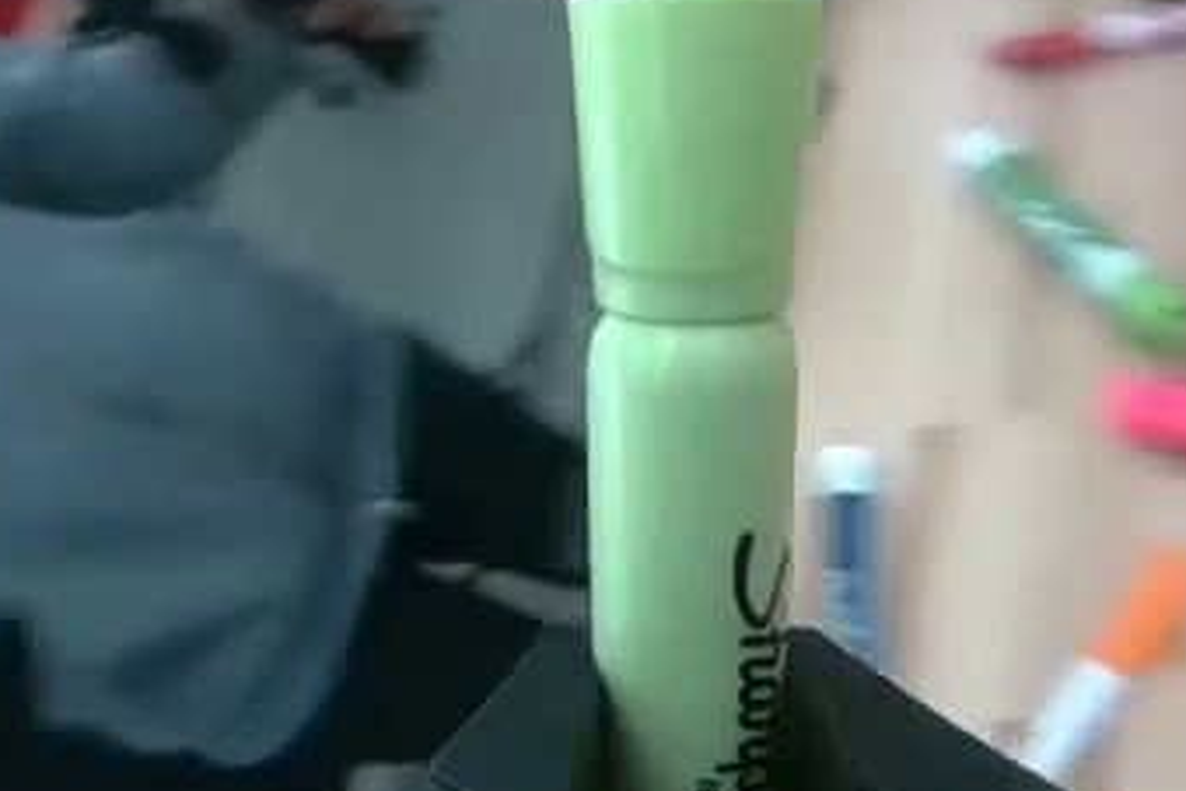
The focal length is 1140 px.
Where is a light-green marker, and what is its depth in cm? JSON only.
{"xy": [690, 43], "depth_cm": 7.7}
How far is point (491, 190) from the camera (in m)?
2.597
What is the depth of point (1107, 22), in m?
0.393
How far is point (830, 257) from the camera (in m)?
0.472
